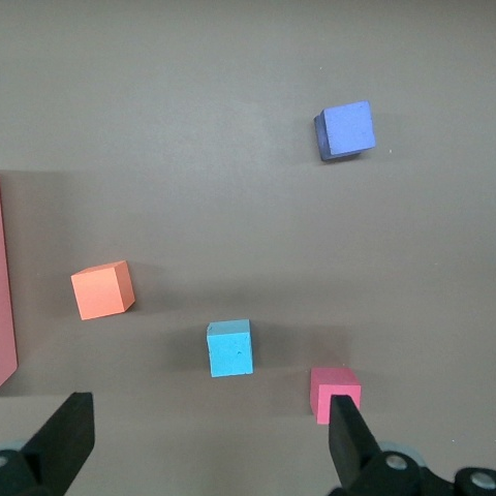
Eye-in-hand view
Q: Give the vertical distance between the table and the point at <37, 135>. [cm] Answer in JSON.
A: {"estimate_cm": 0.0}
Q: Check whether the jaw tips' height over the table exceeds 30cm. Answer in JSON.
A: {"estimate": true}
